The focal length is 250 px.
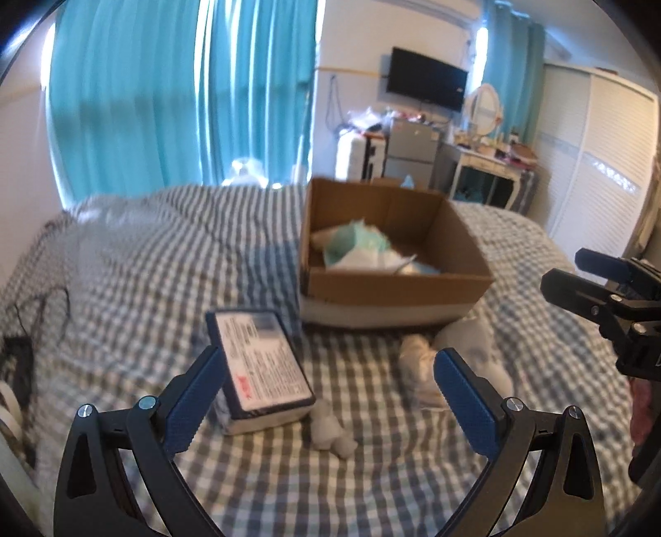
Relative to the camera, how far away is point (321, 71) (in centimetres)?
151.4

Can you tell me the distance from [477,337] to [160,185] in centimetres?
164.8

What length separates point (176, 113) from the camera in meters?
1.202

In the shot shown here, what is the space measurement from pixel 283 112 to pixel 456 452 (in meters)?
2.274

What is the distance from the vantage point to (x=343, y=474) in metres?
0.183

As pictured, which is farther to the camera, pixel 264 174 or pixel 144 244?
pixel 264 174

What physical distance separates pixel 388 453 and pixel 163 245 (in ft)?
1.327

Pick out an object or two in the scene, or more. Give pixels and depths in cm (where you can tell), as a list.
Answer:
- printed label (260,364): 20.8 cm
- small white wad (331,430): 20.5 cm
- brown cardboard box (397,285): 23.8 cm
- white sock (475,347): 24.9 cm
- crumpled cream cloth (417,368): 24.6 cm
- white wardrobe (612,161)

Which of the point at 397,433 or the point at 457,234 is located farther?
the point at 457,234

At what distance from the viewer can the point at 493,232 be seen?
510mm

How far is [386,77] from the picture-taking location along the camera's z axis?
1544 mm

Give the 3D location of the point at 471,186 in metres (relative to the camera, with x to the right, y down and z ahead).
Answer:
(1.391, -0.885, 2.082)

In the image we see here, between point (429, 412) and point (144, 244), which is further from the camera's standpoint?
point (144, 244)

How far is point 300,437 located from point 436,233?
356 millimetres

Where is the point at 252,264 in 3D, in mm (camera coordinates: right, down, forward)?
(-114, -21, 373)

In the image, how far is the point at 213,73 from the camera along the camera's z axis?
140.5 centimetres

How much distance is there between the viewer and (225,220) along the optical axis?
1.490ft

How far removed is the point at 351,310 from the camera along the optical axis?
26.1 centimetres
